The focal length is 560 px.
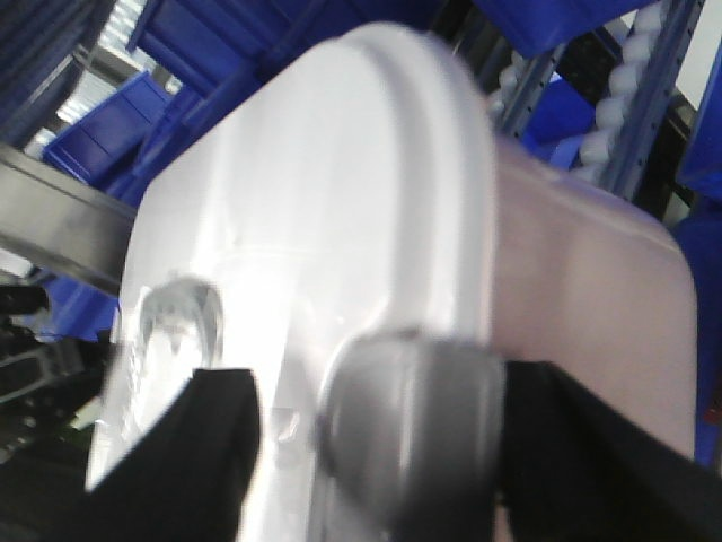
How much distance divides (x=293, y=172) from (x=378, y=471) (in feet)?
0.294

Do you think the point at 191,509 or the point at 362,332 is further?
the point at 362,332

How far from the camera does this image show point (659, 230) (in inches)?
6.75

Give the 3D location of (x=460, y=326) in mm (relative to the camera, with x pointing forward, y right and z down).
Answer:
(108, 19, 14)

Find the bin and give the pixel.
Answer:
(96,130)

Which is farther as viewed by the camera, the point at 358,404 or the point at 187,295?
the point at 187,295

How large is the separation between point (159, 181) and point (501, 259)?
251 mm

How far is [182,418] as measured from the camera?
0.294ft

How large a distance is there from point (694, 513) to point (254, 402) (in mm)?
70

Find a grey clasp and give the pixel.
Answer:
(411, 428)

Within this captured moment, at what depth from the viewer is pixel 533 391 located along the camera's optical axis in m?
0.100

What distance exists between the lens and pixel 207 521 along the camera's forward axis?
0.228 ft

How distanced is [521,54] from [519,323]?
52.8 cm

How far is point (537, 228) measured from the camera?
0.131 m

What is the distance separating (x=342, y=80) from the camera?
0.481 ft

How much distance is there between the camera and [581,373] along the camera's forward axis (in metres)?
0.139

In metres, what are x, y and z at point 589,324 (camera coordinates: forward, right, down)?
(0.141, 0.057, 0.018)

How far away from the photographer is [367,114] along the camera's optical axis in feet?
0.442

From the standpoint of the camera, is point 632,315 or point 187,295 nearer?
point 632,315
